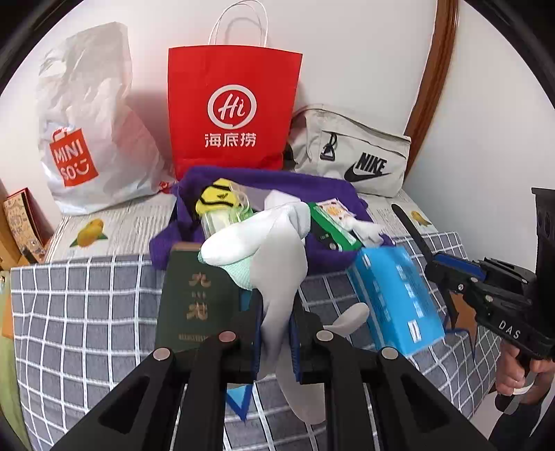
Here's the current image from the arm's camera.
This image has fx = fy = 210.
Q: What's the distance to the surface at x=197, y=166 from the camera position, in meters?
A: about 0.376 m
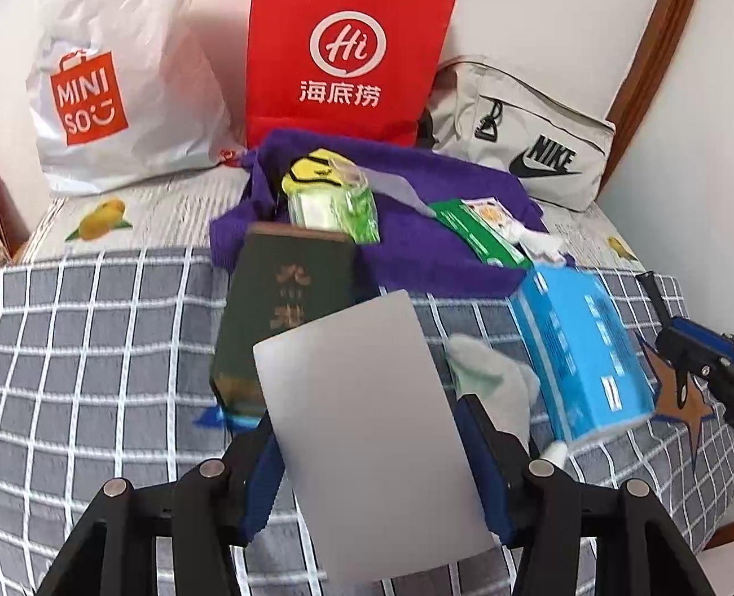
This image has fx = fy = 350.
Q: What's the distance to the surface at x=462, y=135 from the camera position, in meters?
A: about 0.426 m
